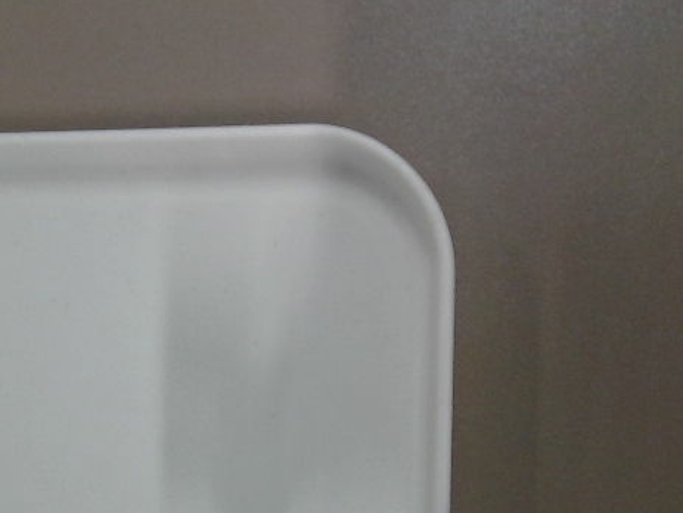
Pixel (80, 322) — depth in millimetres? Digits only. 186
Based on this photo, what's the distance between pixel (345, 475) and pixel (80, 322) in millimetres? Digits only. 83
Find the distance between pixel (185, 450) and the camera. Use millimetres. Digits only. 178
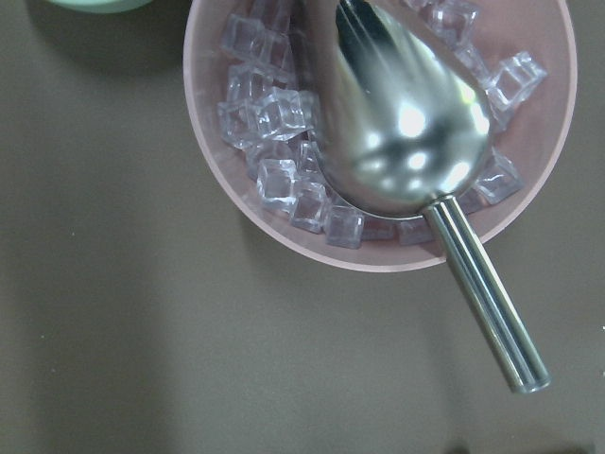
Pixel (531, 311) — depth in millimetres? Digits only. 335
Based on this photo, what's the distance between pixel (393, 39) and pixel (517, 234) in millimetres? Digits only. 189
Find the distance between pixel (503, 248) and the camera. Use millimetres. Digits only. 330
